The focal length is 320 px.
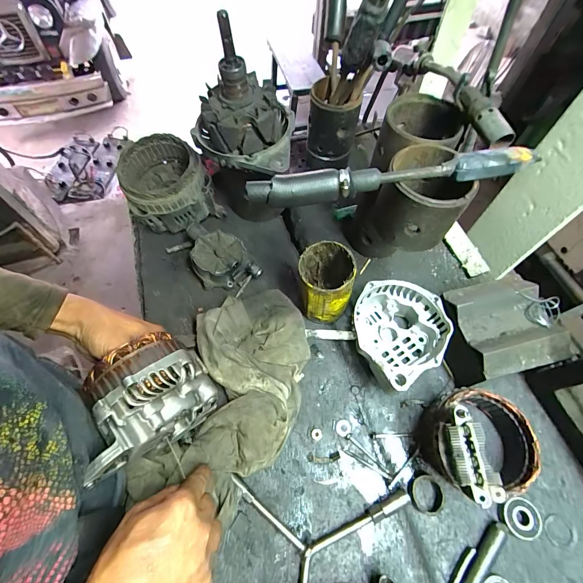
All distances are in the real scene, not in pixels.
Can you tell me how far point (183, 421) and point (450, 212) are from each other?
0.359m

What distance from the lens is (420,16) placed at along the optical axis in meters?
0.456

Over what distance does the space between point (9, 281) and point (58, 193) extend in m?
1.849

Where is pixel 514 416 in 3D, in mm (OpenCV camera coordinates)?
(268, 150, 378)

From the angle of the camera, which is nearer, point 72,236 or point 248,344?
point 248,344

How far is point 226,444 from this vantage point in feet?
1.229

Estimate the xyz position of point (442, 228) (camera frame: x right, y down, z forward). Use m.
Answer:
(0.157, -0.066, 0.328)

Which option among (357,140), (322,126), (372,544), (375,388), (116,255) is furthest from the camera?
(116,255)

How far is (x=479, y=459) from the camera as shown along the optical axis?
0.305 metres

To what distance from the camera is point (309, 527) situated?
369mm

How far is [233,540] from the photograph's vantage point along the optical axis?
0.364 m

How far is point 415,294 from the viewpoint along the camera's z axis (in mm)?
453

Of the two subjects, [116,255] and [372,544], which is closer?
[372,544]

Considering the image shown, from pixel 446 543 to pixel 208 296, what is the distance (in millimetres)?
450

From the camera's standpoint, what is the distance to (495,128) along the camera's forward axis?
0.320 m

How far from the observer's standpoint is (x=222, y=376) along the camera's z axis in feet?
1.403

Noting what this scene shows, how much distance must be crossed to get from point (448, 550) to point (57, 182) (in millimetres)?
2295

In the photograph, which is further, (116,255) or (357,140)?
(116,255)

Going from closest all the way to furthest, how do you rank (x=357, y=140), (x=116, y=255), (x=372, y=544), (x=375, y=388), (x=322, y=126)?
(x=372, y=544)
(x=375, y=388)
(x=322, y=126)
(x=357, y=140)
(x=116, y=255)

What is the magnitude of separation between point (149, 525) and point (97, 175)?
2.103 m

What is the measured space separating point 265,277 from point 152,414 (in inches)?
11.02

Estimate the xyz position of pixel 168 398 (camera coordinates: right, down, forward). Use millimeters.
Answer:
(-133, 116, 341)

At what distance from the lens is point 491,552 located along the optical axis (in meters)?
0.343
